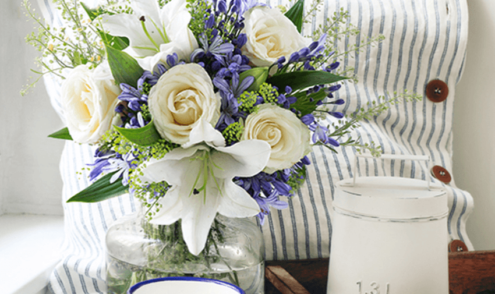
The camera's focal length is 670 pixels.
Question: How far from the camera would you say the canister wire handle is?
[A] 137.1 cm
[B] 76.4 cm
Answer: B

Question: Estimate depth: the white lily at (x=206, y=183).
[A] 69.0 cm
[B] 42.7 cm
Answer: A

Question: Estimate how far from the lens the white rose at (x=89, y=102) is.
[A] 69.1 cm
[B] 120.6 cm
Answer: A

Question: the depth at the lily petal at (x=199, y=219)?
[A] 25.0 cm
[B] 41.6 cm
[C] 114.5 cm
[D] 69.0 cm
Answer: D

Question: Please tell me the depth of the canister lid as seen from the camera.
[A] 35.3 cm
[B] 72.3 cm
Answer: B

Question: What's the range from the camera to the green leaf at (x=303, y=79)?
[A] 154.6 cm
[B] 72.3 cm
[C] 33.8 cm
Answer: B

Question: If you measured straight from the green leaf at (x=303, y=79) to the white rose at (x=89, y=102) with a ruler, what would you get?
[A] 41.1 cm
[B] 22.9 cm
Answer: B

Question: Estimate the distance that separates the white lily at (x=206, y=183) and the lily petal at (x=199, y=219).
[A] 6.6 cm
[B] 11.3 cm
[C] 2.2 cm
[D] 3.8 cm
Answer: D

